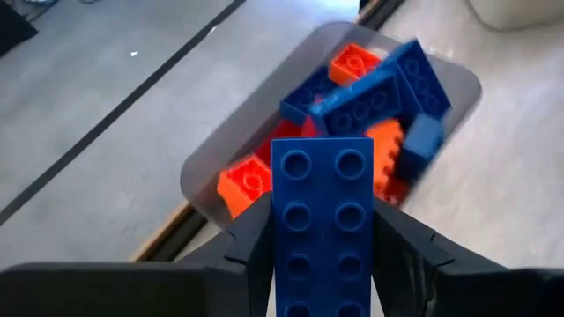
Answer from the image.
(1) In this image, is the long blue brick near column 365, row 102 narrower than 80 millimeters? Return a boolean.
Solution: True
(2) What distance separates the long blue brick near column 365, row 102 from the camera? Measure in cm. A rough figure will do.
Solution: 20 centimeters.
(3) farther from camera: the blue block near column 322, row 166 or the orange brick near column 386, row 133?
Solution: The orange brick.
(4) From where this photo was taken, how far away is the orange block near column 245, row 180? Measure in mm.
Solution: 187 millimeters.
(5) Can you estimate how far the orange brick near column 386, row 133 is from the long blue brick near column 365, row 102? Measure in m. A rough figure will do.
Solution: 0.03 meters.
